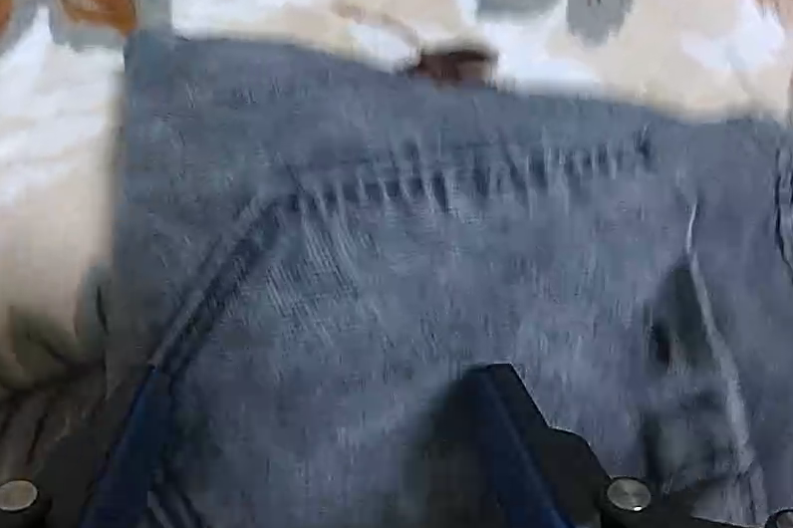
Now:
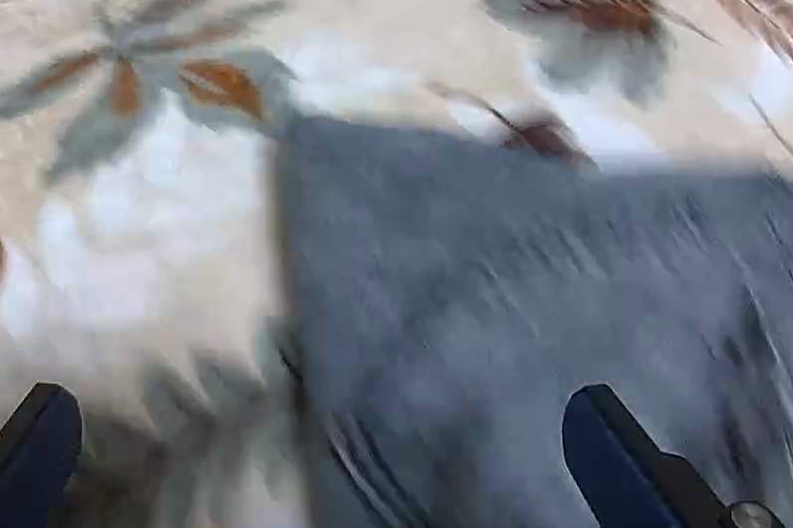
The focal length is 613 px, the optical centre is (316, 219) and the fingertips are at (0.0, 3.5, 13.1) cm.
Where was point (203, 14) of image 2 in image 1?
out of view
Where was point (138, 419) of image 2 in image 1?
out of view
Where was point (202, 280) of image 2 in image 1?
[28, 218]
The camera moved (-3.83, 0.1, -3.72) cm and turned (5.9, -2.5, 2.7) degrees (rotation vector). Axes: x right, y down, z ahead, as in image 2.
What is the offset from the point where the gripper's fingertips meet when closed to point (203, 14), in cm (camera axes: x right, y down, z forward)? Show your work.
Same point in image 1: out of view, so can't triangulate
Estimated depth ≈ 30.2 cm
Right of the camera ≈ -5.8 cm
Down from the camera ≈ -10.7 cm
Offset = (right, down, depth) − fingertips = (-5.8, -10.7, 30.2) − (0.0, 3.5, 13.1) = (-5.8, -14.2, 17.1) cm
Between the fingers? no
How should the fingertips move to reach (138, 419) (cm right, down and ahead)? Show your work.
Same point in image 1: out of view, so can't triangulate
Estimated depth ≈ 17.8 cm
Right of the camera ≈ -5.5 cm
Down from the camera ≈ 6.2 cm
Offset = (right, down, depth) − fingertips = (-5.5, 6.2, 17.8) − (0.0, 3.5, 13.1) = (-5.5, 2.7, 4.7) cm
Between the fingers? no
